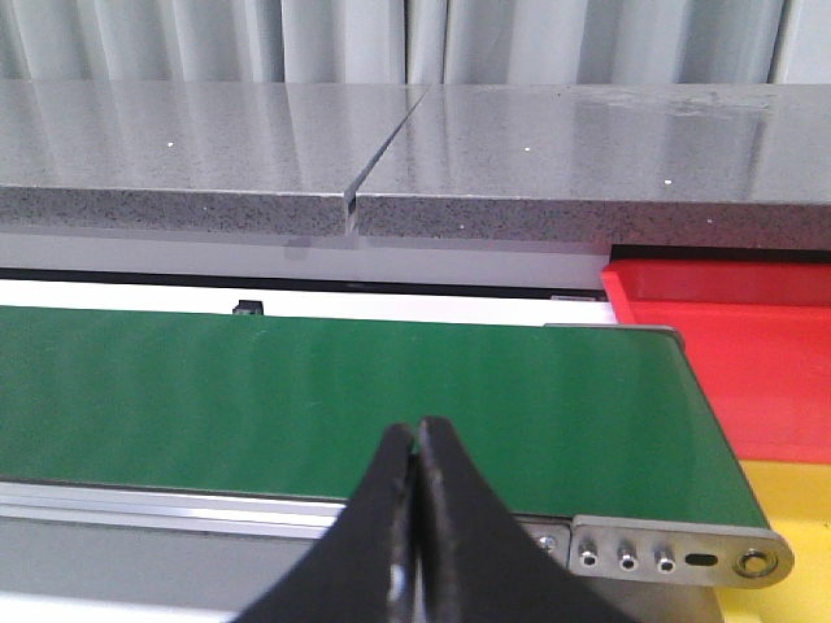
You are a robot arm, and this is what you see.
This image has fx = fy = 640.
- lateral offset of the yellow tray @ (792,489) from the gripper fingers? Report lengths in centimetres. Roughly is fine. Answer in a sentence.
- The lateral offset of the yellow tray @ (792,489) from the gripper fingertips is 19 cm to the right.
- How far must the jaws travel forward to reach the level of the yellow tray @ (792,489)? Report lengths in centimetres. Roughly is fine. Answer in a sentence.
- Moving straight along its axis, the tool tip reaches the level of the yellow tray @ (792,489) after 18 cm.
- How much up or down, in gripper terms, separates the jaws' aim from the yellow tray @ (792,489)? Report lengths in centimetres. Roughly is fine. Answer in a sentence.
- To line the gripper up with the yellow tray @ (792,489) in its own frame, it must move 14 cm down.
